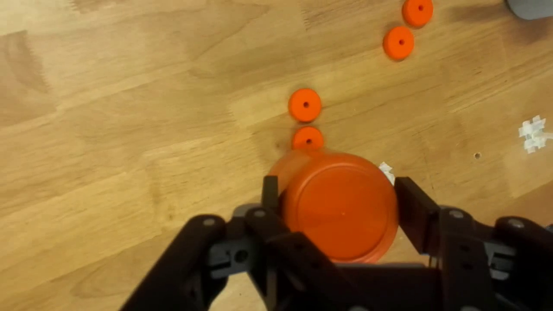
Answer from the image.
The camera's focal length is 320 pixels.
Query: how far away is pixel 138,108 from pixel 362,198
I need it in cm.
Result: The distance is about 26.1 centimeters.
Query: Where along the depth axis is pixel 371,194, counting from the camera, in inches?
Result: Close to 5.9 inches.
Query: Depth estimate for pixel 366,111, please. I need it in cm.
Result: Depth: 38.6 centimeters.
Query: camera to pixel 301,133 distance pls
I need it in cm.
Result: Somewhere near 35.9 centimeters.
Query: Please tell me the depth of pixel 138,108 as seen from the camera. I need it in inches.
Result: The camera is 12.7 inches from pixel 138,108.
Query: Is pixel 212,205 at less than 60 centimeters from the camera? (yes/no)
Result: Yes
